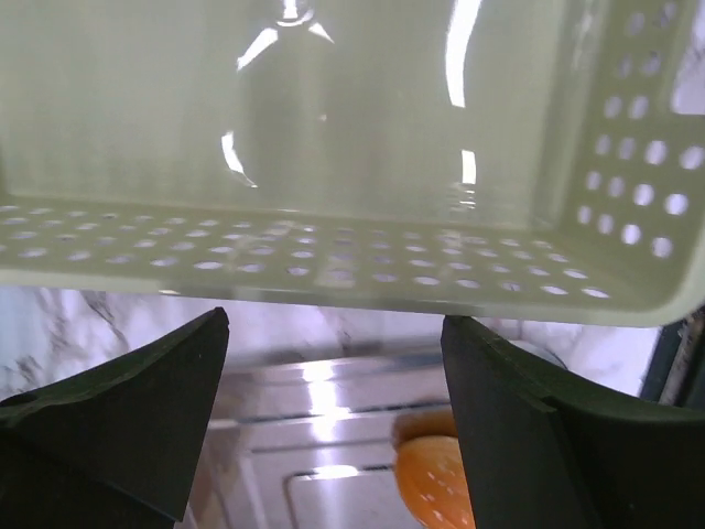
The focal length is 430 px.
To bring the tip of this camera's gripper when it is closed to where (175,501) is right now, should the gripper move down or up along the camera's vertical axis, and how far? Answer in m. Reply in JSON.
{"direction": "down", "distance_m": 0.039}

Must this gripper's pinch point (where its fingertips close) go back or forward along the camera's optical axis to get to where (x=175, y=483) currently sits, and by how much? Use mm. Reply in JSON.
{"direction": "back", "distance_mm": 43}

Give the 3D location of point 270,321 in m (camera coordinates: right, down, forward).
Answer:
(-0.046, 0.028, 0.233)

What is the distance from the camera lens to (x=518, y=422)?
3.29 inches

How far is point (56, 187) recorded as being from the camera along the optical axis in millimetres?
209

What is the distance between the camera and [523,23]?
0.592 feet

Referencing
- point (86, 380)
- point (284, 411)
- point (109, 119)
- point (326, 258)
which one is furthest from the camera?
point (284, 411)

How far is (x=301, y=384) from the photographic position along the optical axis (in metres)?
0.246

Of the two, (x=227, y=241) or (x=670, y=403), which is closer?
(x=227, y=241)

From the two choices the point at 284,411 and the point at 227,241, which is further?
the point at 284,411

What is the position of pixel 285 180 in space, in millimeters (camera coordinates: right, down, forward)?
(-33, -43, 206)

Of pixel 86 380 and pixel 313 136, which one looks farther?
pixel 313 136

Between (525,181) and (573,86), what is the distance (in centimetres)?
4.4

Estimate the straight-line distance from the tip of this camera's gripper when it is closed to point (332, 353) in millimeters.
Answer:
94

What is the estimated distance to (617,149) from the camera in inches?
6.54

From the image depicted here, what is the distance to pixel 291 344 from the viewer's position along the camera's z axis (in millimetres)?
237

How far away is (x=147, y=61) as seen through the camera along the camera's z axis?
0.616 feet

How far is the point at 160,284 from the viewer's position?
0.418ft

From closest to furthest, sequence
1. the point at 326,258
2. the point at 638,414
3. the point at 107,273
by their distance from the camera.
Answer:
the point at 638,414 < the point at 107,273 < the point at 326,258

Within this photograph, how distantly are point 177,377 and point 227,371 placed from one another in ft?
0.470

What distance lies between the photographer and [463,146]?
199mm

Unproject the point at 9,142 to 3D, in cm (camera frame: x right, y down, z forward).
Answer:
(-16.4, -6.0, 20.2)

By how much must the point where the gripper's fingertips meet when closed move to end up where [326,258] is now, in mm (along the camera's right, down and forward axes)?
(-4, -23, 6)

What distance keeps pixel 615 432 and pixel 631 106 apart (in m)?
0.151

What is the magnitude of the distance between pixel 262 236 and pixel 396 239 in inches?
2.19

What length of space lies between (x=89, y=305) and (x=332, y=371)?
5.38 inches

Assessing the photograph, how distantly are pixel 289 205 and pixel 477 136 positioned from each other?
94mm
